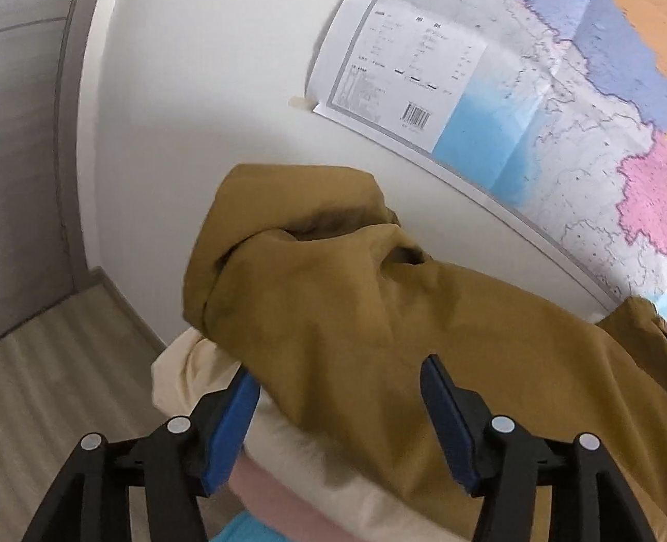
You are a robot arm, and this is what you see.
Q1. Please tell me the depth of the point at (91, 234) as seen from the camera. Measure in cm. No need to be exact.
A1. It's 84 cm away.

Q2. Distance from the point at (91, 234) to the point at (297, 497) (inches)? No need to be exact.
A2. approx 42 in

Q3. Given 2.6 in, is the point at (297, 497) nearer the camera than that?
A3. no

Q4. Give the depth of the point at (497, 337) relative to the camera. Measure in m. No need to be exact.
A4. About 0.18 m from the camera.

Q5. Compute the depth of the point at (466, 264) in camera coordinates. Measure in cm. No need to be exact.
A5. The depth is 34 cm.

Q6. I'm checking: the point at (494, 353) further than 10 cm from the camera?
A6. yes

